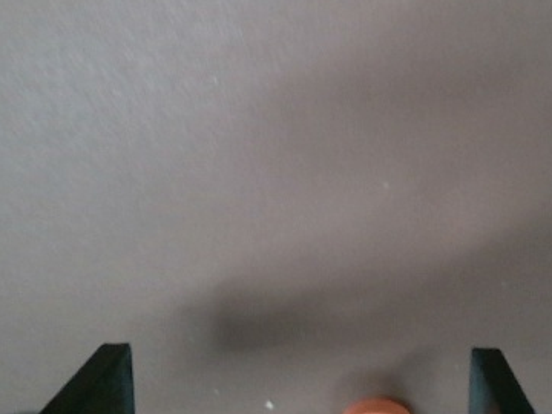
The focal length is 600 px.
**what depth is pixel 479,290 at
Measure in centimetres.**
About 16.7 cm.

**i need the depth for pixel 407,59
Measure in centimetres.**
About 15.5 cm.

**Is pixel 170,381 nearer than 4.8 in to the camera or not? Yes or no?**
No.

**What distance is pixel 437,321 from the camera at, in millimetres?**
About 172 mm.

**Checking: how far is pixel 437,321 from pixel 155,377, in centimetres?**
About 8.7 cm.

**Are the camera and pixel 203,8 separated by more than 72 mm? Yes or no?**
Yes.

